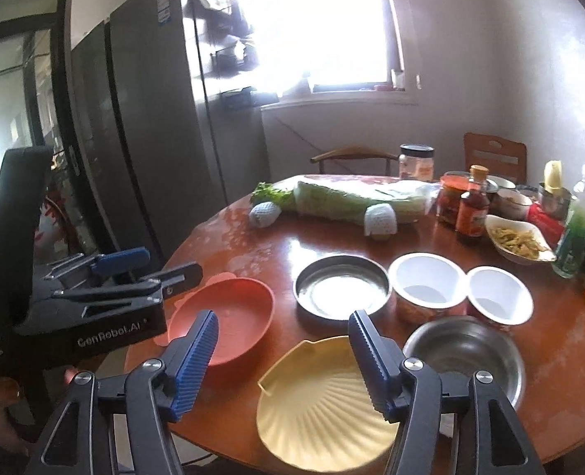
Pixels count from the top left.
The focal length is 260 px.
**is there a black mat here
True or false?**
False.

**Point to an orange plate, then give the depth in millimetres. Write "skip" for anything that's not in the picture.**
(232, 316), 336 millimeters

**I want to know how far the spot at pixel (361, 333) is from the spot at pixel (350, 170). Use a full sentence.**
A straight line from the spot at pixel (361, 333) to the spot at pixel (350, 170) would be 1436 millimeters long.

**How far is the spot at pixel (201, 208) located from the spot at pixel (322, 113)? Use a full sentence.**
The spot at pixel (201, 208) and the spot at pixel (322, 113) are 870 millimeters apart.

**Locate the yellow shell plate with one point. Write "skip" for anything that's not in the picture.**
(315, 411)

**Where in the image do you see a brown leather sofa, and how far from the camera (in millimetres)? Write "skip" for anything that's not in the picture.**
skip

